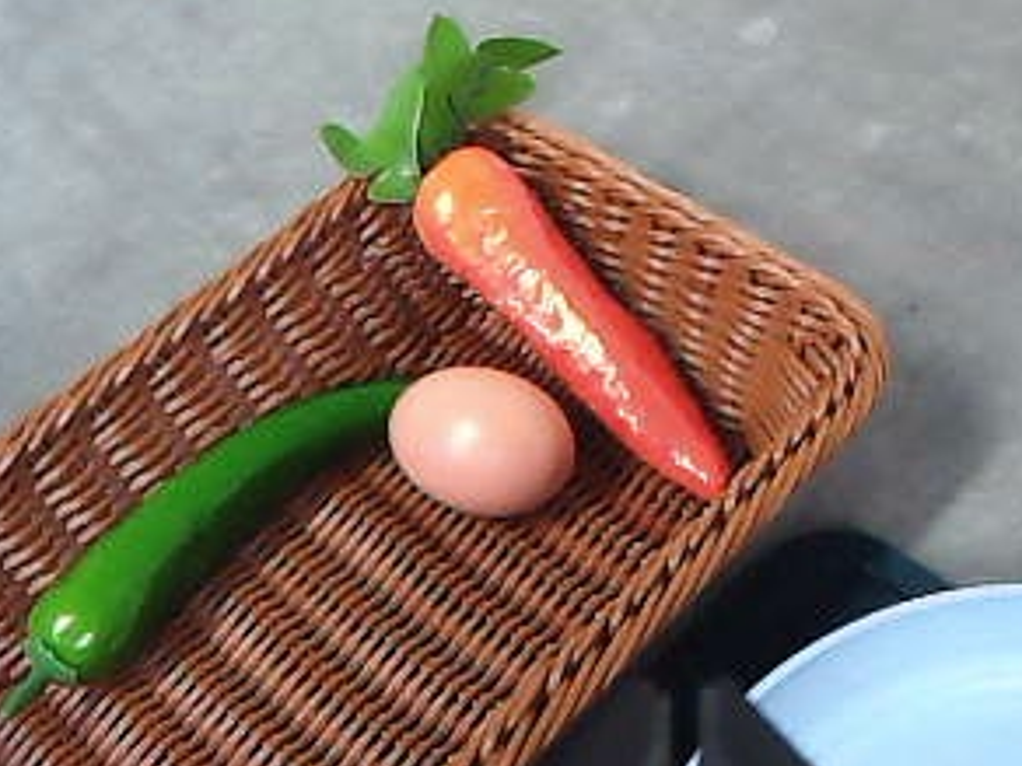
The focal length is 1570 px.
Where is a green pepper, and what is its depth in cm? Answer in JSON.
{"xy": [197, 529], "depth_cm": 46.6}
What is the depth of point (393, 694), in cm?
45.4
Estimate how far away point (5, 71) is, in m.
0.705
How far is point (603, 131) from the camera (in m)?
0.623
